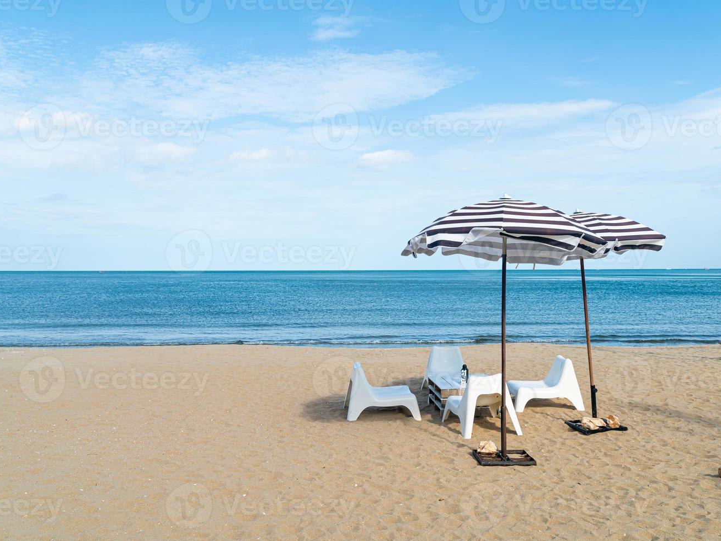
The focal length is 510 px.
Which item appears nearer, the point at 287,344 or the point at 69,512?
the point at 69,512

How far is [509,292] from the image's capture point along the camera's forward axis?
191ft

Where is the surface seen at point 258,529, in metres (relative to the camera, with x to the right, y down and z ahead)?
(-0.83, 2.11, 4.15)

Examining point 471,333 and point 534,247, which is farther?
point 471,333

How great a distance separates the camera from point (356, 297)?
4852 centimetres

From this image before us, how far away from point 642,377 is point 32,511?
32.6 ft

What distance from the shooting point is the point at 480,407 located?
7168 millimetres

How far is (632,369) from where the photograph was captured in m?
10.7

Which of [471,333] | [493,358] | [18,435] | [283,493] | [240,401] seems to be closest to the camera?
[283,493]

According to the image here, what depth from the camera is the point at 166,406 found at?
8128mm

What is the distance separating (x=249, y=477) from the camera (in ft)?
17.2

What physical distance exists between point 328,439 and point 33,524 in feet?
10.4

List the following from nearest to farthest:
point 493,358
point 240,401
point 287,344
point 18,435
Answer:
point 18,435 < point 240,401 < point 493,358 < point 287,344

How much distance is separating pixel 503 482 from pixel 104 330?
76.5ft

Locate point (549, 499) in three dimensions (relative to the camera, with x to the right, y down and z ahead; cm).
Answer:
(171, 208, 455)

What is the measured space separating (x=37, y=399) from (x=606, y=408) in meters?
9.13

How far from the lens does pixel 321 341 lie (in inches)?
782

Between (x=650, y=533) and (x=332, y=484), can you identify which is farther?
(x=332, y=484)

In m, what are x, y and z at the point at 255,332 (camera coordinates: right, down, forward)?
(-4.91, 2.89, 23.82)

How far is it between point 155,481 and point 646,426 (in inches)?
238

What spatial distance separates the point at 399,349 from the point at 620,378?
6979 millimetres

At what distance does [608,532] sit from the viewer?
12.9 ft

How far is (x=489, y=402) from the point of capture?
6.50 metres
